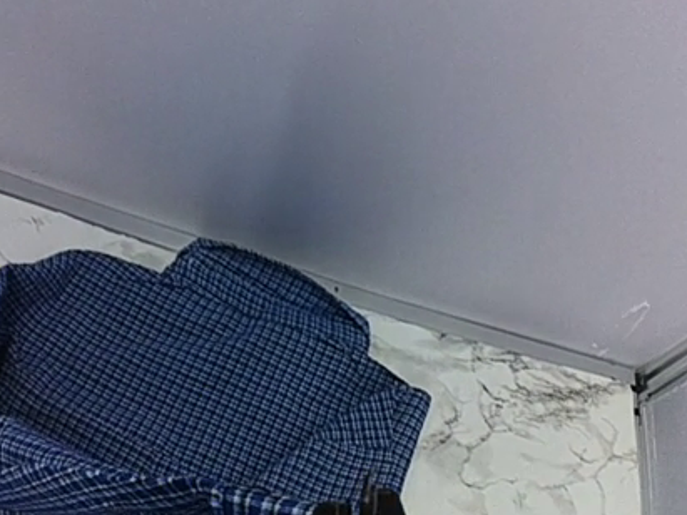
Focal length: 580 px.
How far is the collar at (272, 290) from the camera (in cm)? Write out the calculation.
True size ≈ 17.2 cm
Opposite edges: (179, 254), (369, 329)
Apparent size = √((369 − 179)² + (329 − 254)²) = 204 px
Distance from the camera = focal length × true size ÷ apparent size = 580 × 17.2 ÷ 204 = 48.9 cm
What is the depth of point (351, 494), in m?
0.395
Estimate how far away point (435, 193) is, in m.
0.439
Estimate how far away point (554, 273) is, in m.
0.487
